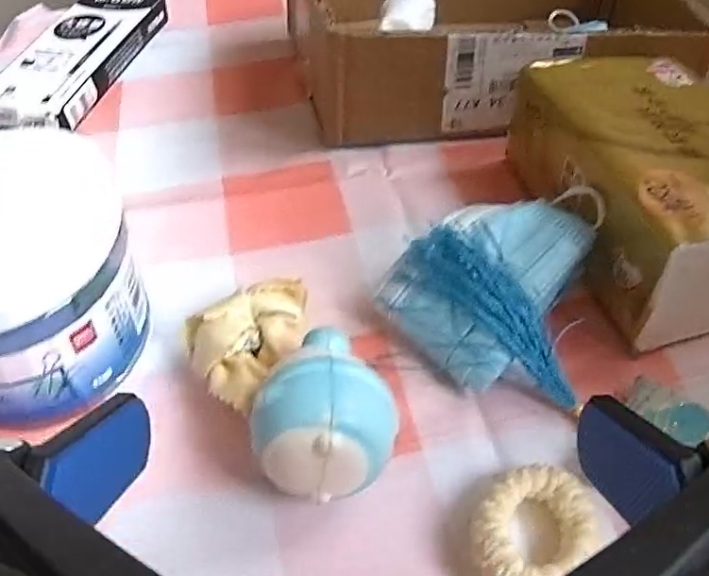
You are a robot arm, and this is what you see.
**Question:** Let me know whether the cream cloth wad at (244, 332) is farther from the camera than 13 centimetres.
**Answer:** Yes

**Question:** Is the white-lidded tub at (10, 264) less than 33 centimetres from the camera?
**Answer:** Yes

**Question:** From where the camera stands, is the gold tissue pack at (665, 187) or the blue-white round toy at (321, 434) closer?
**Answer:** The blue-white round toy

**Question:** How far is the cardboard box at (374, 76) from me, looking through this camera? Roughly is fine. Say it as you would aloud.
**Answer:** Thirty-two centimetres

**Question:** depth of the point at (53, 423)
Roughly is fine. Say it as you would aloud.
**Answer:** Twenty-five centimetres

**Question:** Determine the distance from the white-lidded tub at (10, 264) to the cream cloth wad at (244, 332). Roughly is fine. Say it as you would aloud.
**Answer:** Eight centimetres

